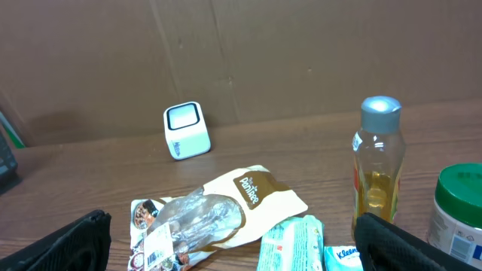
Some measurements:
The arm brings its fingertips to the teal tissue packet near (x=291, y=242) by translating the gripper 6 centimeters to the right, 14 centimeters down and 12 centimeters forward.
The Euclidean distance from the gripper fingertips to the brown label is 26 centimeters.
